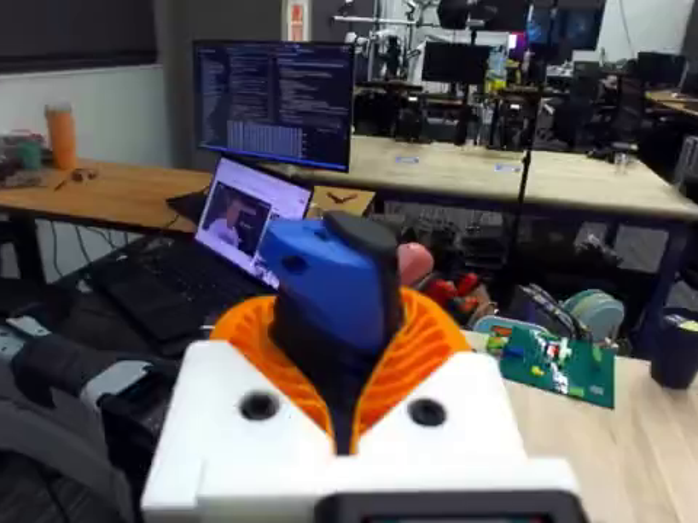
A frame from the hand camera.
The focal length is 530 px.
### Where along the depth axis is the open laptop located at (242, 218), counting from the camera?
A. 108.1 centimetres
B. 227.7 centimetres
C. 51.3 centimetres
A.

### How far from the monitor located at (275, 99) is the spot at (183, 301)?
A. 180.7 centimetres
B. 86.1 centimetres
B.

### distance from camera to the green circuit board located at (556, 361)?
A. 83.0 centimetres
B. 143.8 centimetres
A.

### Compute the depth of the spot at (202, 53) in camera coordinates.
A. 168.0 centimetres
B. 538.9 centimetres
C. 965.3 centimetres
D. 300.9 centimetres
A.

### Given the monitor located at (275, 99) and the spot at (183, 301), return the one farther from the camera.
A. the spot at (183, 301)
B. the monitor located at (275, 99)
B.

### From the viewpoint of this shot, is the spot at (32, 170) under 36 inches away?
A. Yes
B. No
B.

